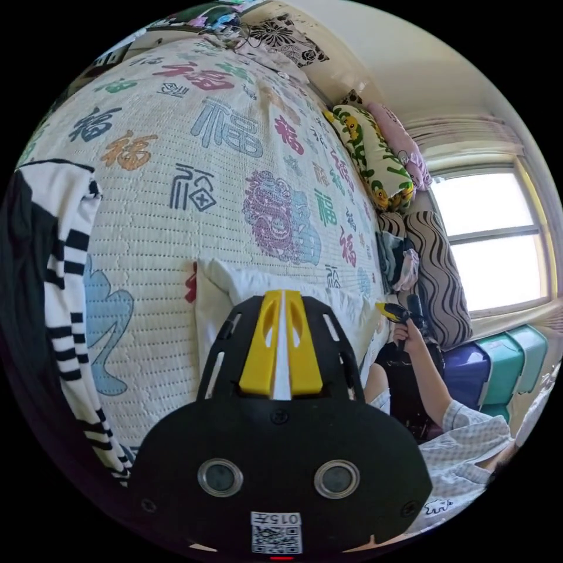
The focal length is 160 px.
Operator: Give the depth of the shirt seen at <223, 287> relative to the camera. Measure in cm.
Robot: 18.1 centimetres
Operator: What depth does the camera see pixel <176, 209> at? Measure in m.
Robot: 0.151 metres
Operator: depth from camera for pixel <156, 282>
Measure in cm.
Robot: 13.5 centimetres
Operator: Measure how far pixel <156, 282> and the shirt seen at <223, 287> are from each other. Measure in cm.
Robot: 7.3 centimetres
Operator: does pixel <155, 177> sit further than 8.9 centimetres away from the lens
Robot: yep
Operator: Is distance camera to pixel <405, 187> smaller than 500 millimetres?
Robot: nope
